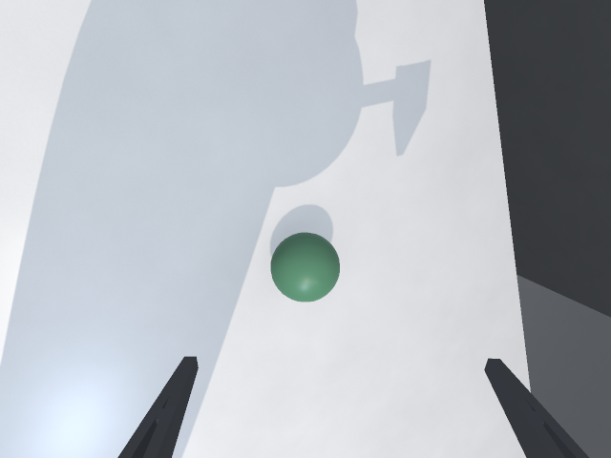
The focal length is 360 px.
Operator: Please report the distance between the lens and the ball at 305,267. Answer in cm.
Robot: Looking through the camera, the ball at 305,267 is about 18.8 cm away.
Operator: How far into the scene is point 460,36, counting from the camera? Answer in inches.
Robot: From the lens, point 460,36 is about 8.9 in away.
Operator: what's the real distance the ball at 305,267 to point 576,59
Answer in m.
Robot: From the ball at 305,267 to point 576,59 it is 0.557 m.
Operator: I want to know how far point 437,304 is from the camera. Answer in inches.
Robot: The distance between the lens and point 437,304 is 11.5 in.
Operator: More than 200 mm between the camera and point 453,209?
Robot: yes
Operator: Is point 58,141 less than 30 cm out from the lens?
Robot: yes
